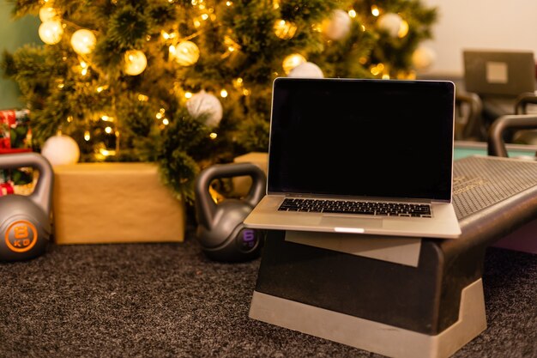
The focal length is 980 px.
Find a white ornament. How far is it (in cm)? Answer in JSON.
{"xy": [206, 108], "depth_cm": 245.6}
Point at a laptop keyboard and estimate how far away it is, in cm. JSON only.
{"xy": [355, 207], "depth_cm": 191.6}
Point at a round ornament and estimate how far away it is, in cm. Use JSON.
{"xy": [61, 150], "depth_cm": 248.6}
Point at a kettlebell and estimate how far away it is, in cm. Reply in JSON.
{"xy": [228, 215], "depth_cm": 231.9}
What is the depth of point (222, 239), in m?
2.312
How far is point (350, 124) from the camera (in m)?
1.974
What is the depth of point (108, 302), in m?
2.120
